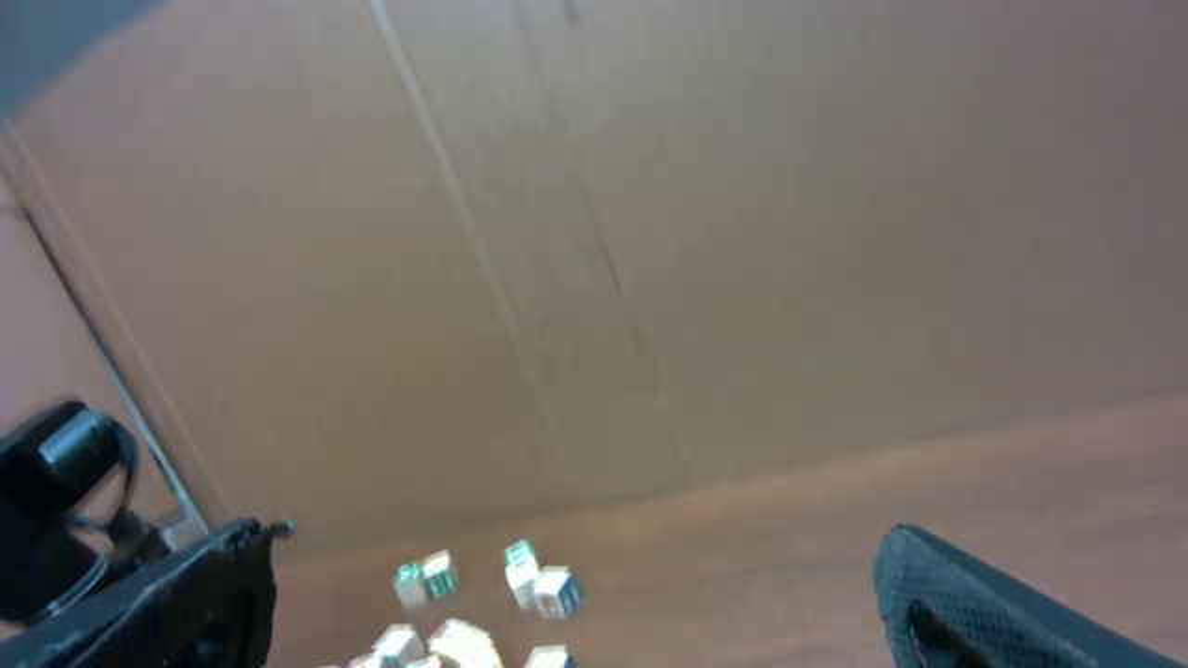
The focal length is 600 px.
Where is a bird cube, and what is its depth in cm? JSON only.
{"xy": [559, 592], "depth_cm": 55.3}
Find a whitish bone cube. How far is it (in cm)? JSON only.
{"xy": [401, 639], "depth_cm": 56.9}
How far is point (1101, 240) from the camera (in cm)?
52.1
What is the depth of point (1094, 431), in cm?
53.0
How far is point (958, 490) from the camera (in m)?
0.522
